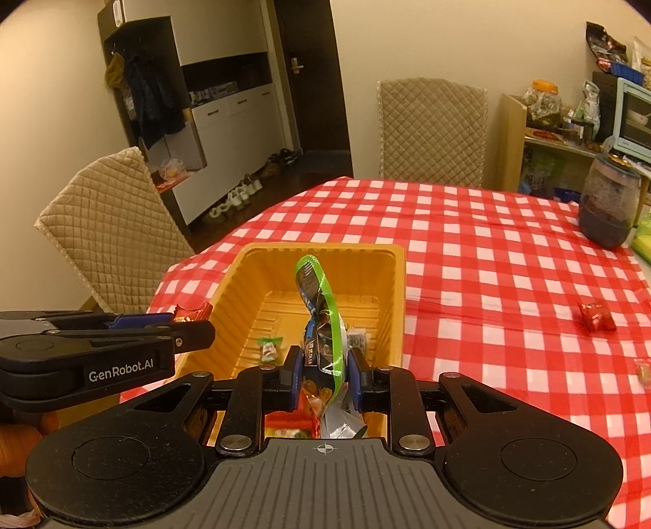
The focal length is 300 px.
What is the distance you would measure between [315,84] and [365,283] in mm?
3035

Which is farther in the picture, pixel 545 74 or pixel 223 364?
pixel 545 74

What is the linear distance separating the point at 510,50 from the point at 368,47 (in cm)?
62.7

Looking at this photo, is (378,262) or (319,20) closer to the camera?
(378,262)

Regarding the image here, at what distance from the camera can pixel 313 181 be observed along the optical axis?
101.57 inches

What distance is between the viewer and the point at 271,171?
273.4 cm

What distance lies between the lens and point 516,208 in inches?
20.29

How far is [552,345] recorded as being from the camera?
0.927 ft

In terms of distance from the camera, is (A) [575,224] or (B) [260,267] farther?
(A) [575,224]

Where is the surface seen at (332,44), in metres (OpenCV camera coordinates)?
(0.066, -2.282, 2.290)

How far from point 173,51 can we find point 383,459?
2.439 metres

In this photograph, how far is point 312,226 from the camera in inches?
21.39

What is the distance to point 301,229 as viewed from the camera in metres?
0.540

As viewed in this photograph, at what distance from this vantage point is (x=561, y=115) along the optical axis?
75.3 cm

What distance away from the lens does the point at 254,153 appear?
2615mm

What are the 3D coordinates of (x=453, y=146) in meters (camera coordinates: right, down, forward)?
(0.493, -0.520, 1.019)

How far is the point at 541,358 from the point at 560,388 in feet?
0.145
